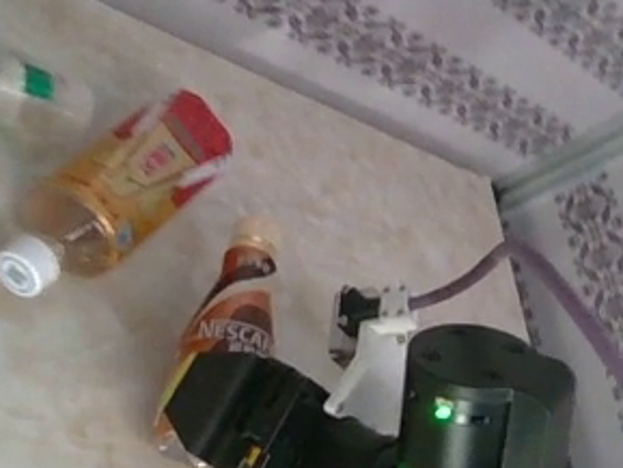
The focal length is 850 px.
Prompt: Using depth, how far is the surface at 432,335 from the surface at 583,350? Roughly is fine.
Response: ~61 centimetres

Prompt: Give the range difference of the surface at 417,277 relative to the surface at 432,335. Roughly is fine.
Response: ~42 centimetres

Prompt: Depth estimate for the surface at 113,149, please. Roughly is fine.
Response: ~50 centimetres

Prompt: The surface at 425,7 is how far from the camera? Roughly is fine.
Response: ~73 centimetres

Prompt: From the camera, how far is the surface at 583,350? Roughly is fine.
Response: ~93 centimetres

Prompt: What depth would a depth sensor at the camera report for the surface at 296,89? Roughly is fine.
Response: ~80 centimetres

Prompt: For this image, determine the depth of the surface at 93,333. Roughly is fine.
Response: ~51 centimetres

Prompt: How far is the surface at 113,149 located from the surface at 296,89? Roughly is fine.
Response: ~33 centimetres

